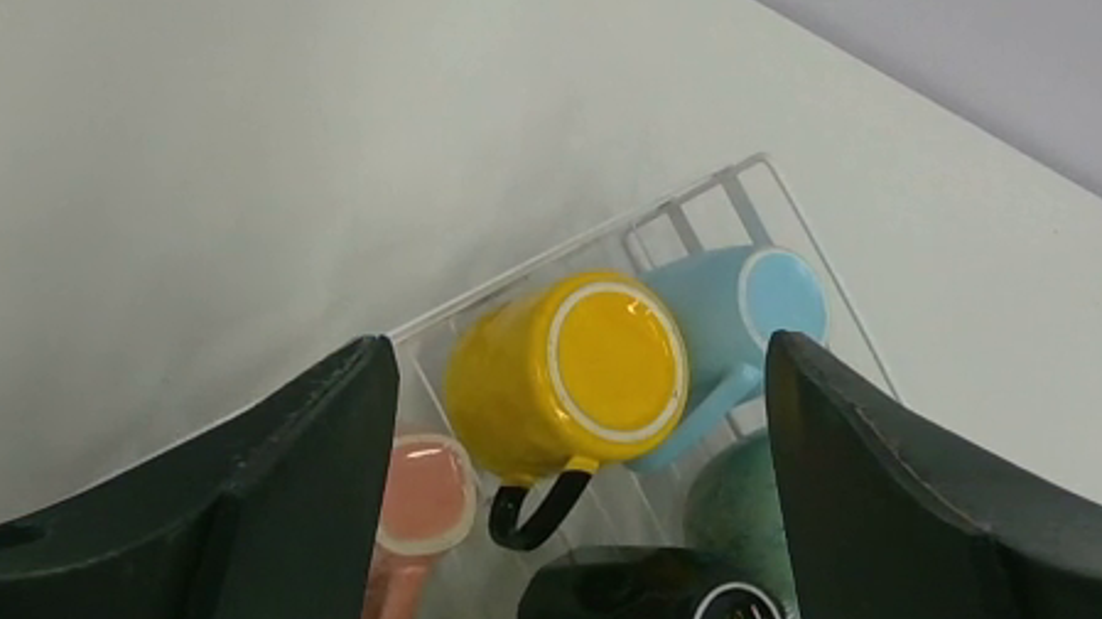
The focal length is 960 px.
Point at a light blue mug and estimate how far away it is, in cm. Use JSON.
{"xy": [732, 295], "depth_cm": 43.1}
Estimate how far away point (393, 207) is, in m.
0.523
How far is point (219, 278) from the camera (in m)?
0.464
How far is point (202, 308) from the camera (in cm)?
45.5
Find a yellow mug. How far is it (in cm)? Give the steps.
Position in the image: (568, 381)
Opposite edges: (489, 315), (610, 460)
Span in pixels = sqrt((610 - 489)**2 + (460 - 315)**2) = 189 px
Real span ~ 8.4 cm
Depth = focal length * real span / span in pixels = 960 * 8.4 / 189 = 42.7 cm
